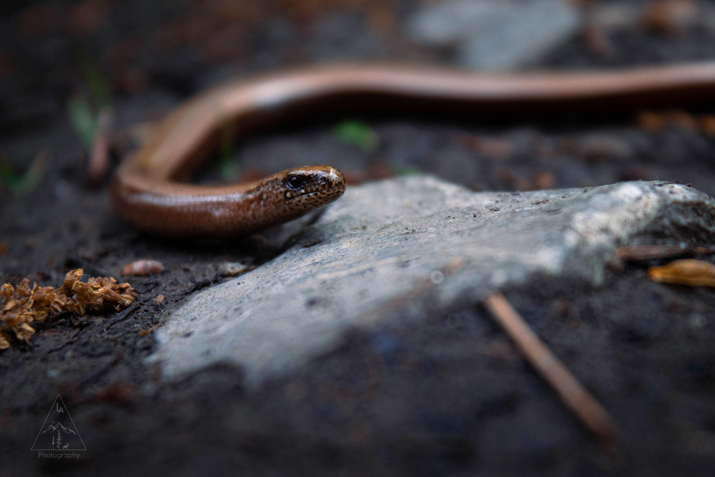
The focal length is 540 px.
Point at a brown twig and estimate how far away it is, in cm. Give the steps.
Pixel: (555, 373)
Edge pixels: (490, 294), (615, 453)
Apparent size = √((615 - 490)² + (453 - 294)²) = 202 px
True size ≈ 3.7 cm
Distance = focal length · true size / apparent size = 540 · 3.7 / 202 = 9.9 cm
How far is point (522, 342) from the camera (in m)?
0.103
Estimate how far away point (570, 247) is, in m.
0.112
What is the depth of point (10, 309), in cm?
14.4
